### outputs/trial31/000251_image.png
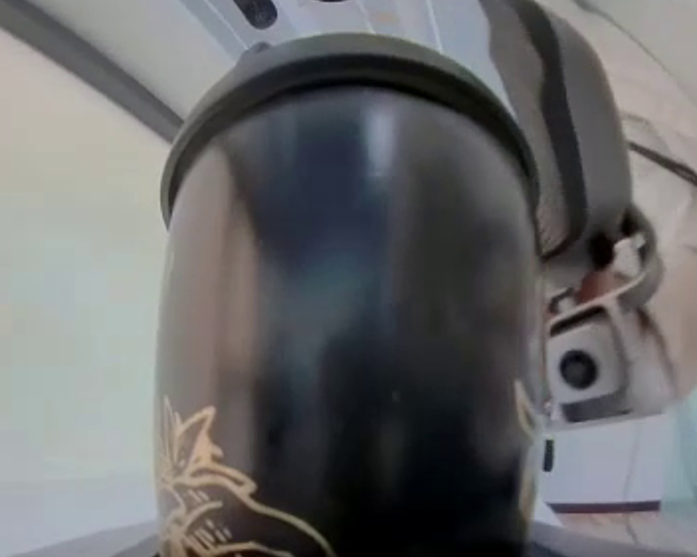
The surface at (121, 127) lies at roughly 82 cm from the camera.
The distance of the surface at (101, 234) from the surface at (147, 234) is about 16 cm.
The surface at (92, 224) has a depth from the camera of 70 cm.
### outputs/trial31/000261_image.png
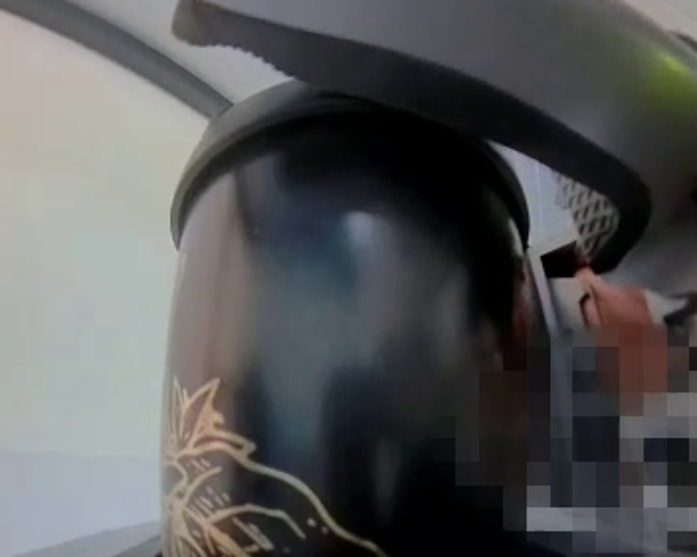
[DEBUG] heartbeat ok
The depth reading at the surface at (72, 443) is 47 cm.
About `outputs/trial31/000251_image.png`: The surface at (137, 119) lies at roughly 88 cm from the camera.
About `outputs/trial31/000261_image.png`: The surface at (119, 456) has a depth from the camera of 55 cm.
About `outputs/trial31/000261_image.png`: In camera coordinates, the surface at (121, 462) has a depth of 55 cm.
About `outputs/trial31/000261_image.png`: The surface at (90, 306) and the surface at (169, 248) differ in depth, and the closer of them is the surface at (90, 306).
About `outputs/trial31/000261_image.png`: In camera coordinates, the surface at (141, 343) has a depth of 70 cm.
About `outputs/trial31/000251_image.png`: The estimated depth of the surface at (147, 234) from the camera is 87 cm.
